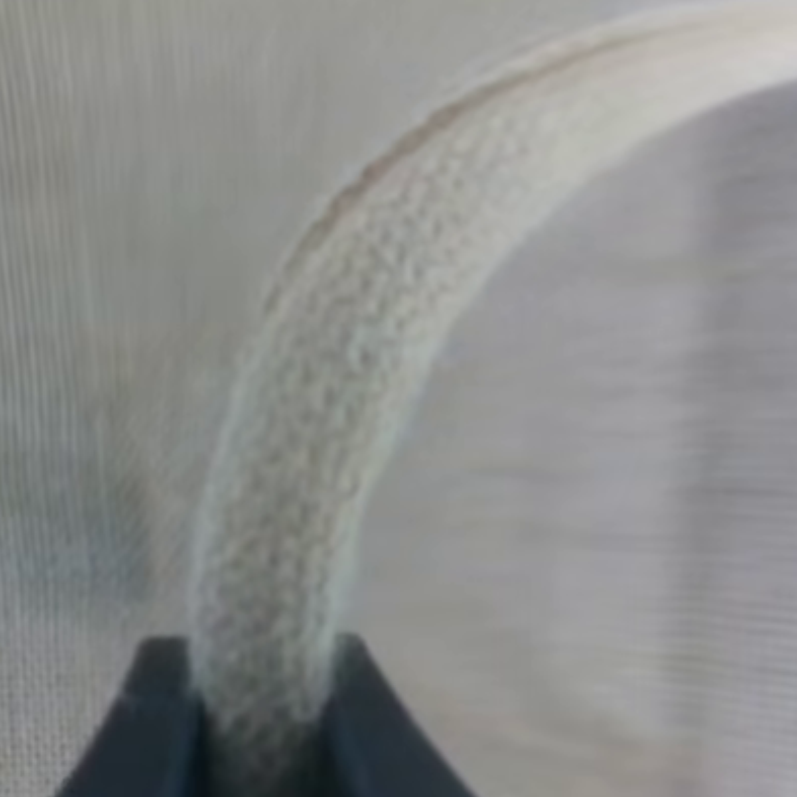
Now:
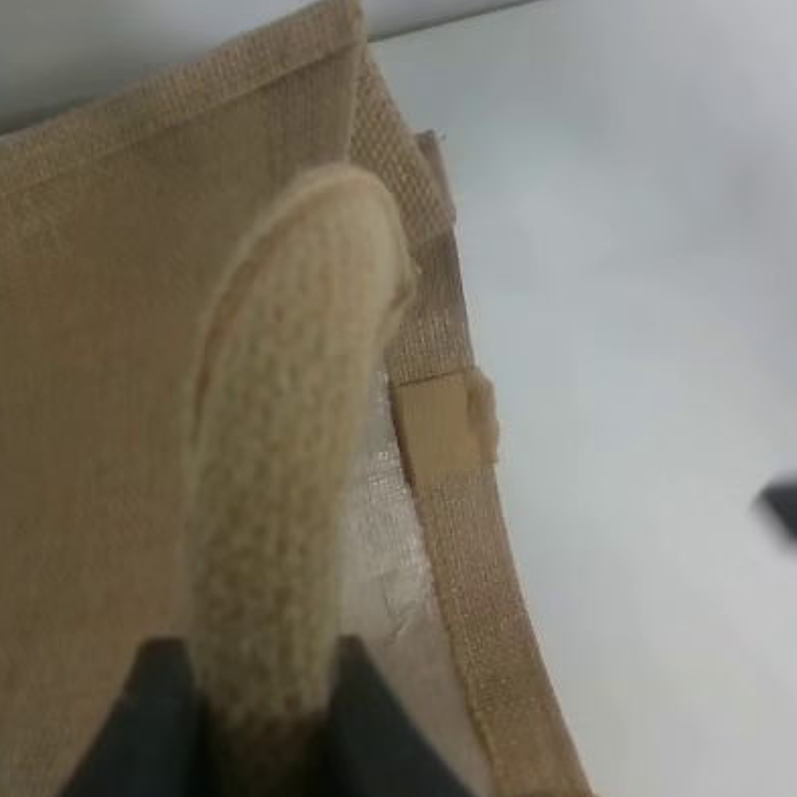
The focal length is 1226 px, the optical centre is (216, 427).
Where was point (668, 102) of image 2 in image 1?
out of view
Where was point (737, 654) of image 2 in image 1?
out of view
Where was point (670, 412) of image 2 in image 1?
out of view
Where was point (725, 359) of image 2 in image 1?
out of view
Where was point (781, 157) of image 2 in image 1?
out of view
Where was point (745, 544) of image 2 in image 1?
out of view
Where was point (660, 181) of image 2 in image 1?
out of view
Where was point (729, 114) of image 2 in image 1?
out of view
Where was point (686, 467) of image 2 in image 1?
out of view
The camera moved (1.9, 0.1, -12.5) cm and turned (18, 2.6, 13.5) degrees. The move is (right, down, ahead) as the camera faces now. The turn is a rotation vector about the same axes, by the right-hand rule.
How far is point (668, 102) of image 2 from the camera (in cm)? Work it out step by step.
Match in image 1: out of view, so can't triangulate
Estimated depth ≈ 43.5 cm
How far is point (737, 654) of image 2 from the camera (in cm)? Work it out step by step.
Match in image 1: out of view, so can't triangulate
Estimated depth ≈ 39.1 cm
